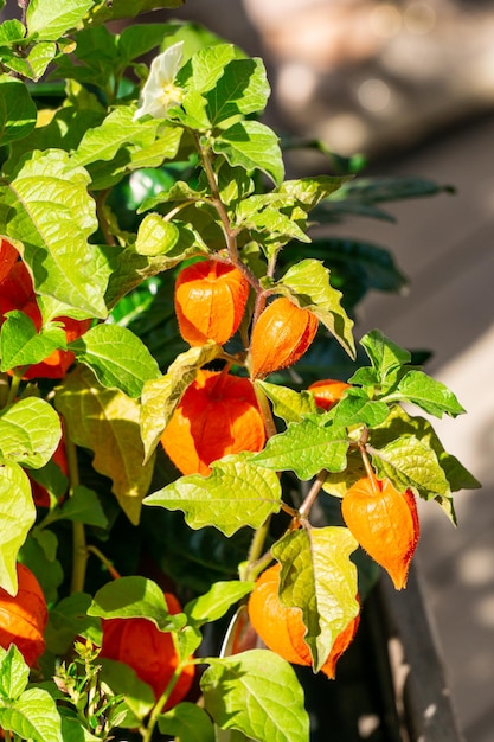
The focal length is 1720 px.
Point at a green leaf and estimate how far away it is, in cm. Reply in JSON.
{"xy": [107, 435], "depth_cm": 80.4}
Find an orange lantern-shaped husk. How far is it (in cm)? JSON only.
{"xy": [148, 652], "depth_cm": 82.5}
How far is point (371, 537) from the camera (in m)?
0.683
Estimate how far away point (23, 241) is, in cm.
69.6
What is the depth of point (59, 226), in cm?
69.9
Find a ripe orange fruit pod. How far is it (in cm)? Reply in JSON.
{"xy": [289, 625], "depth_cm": 71.9}
